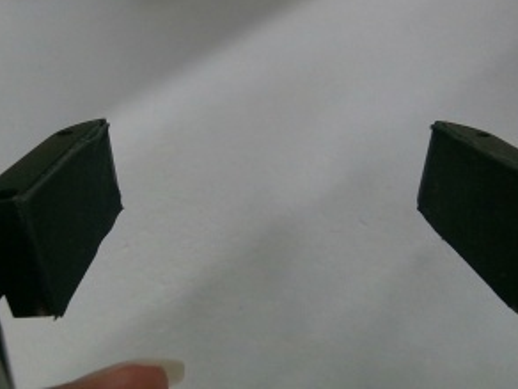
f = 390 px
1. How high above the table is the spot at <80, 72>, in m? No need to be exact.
about 0.00 metres
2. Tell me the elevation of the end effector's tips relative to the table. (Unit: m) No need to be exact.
about 0.05 metres
